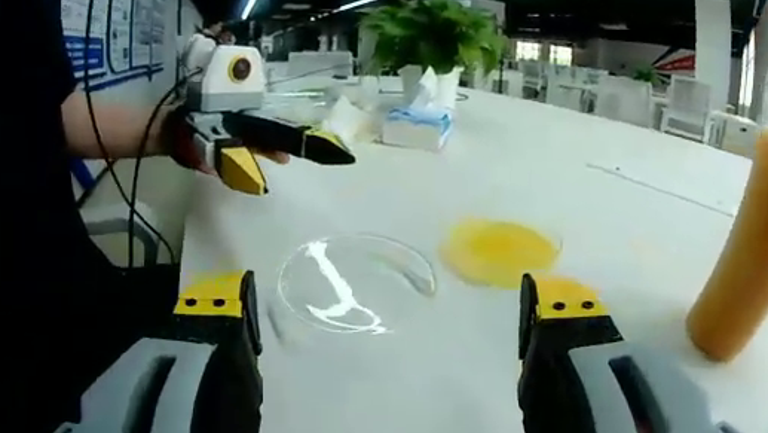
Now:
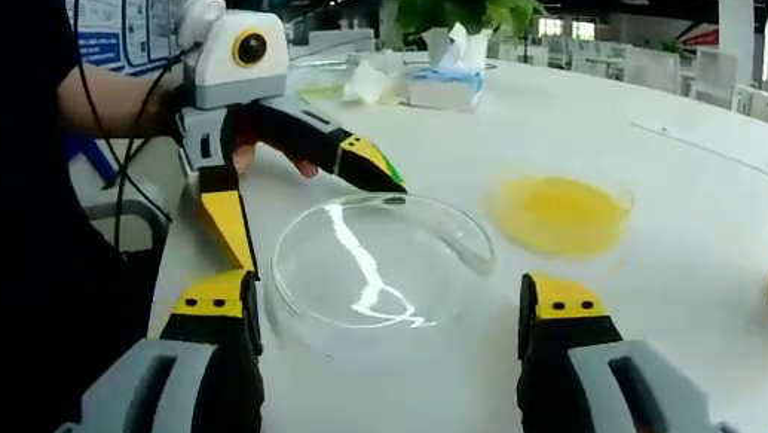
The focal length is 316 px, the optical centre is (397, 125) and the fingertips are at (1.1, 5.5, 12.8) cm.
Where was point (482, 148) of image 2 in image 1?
[442, 189]
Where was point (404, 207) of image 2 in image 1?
[370, 245]
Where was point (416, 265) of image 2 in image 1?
[378, 290]
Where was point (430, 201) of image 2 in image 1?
[390, 242]
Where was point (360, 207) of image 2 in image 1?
[336, 242]
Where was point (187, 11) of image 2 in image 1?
[193, 45]
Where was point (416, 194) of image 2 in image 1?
[380, 234]
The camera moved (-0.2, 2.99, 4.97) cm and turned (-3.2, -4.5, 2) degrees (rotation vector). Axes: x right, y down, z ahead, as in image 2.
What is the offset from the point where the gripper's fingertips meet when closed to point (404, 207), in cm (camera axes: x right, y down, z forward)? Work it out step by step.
In image 1: (370, 245)
Lens distortion: too large to triangulate
Estimated depth ≈ 19.1 cm
Right of the camera ≈ 0.5 cm
Down from the camera ≈ 5.1 cm
Offset = (right, down, depth) − fingertips = (0.5, 5.1, 19.1) − (1.1, 5.5, 12.8) = (-0.6, -0.4, 6.3) cm
Would the fingertips close on that exact spot? no
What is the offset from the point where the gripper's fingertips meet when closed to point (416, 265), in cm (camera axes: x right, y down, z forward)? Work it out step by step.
In image 1: (378, 290)
Lens distortion: too large to triangulate
Estimated depth ≈ 14.7 cm
Right of the camera ≈ 1.0 cm
Down from the camera ≈ 7.0 cm
Offset = (right, down, depth) − fingertips = (1.0, 7.0, 14.7) − (1.1, 5.5, 12.8) = (-0.1, 1.5, 1.9) cm
Would the fingertips close on that exact spot? no
